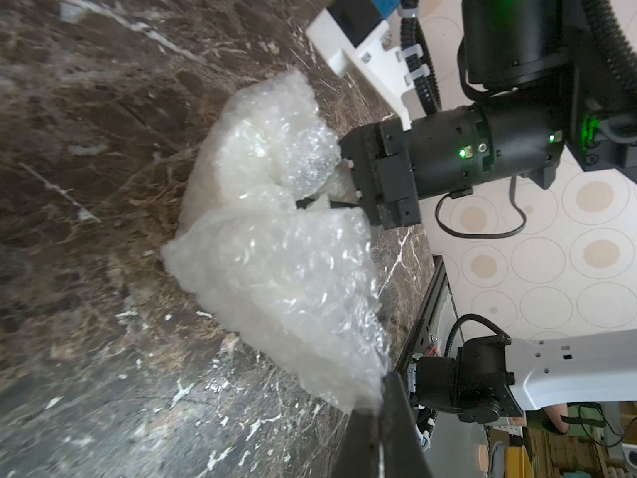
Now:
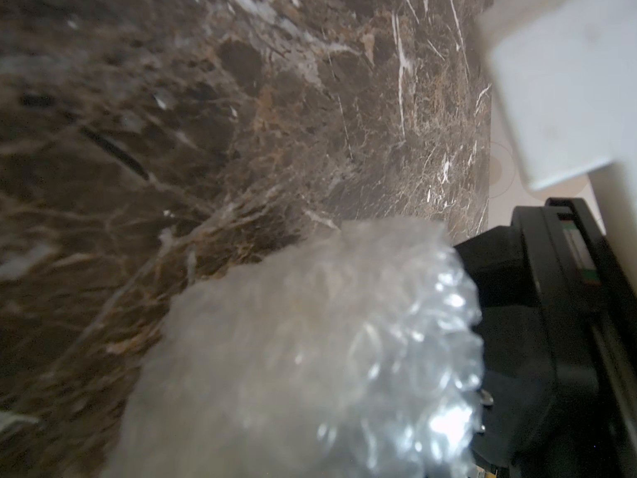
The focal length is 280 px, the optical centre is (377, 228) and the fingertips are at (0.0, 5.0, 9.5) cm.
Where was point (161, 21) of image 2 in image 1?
[149, 61]
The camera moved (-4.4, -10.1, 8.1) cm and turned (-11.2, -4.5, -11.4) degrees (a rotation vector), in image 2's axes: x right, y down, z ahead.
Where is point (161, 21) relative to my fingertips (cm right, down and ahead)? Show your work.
Match in image 1: (149, 61)
Lens distortion: small, but non-square pixels can throw off triangulation
Depth ≈ 7.8 cm
Right of the camera ≈ -6.1 cm
Down from the camera ≈ -5.4 cm
From the fingertips = (right, down, depth) - fingertips = (-6.1, -5.4, 7.8) - (0.0, 5.0, 9.5) = (-6.1, -10.4, -1.7) cm
If I closed now, would that point be between the fingertips? no
